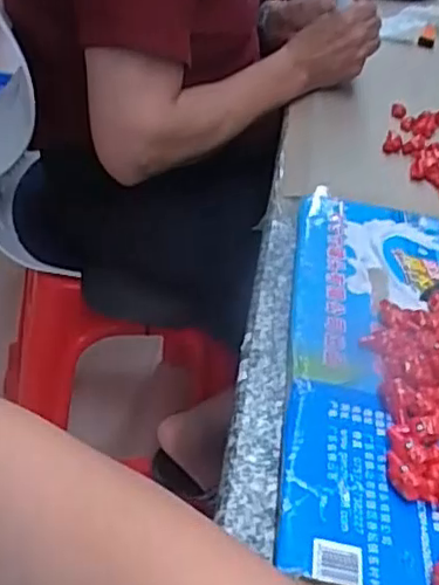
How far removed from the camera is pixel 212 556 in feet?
0.95

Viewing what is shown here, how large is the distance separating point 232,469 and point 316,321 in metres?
0.16

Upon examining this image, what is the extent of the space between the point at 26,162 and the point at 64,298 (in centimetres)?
25.1

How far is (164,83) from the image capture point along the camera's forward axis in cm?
74.4

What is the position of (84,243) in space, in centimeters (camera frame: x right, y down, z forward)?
(-17.2, -6.2, 93.1)

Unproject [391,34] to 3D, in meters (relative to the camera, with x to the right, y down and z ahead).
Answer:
(0.248, -0.372, 1.052)

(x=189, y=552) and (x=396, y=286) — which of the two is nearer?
(x=189, y=552)

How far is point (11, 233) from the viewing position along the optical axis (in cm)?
102.7

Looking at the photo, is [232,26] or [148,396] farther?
[148,396]

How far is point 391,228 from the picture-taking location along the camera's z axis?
66.0 centimetres

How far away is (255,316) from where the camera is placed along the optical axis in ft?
1.79

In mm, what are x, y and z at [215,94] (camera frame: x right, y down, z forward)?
(-4, -221, 810)

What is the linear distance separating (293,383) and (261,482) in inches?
3.24

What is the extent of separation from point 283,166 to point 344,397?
0.32m

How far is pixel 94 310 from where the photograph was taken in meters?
1.00

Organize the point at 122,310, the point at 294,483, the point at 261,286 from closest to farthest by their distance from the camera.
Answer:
the point at 294,483, the point at 261,286, the point at 122,310

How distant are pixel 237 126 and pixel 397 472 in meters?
0.50

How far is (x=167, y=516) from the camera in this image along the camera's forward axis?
29.5 cm

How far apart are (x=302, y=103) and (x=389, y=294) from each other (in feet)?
1.20

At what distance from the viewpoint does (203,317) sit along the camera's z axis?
3.248 feet

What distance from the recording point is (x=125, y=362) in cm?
147.2

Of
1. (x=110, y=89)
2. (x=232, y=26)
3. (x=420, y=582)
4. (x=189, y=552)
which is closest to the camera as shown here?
(x=189, y=552)

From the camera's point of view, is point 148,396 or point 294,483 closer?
point 294,483
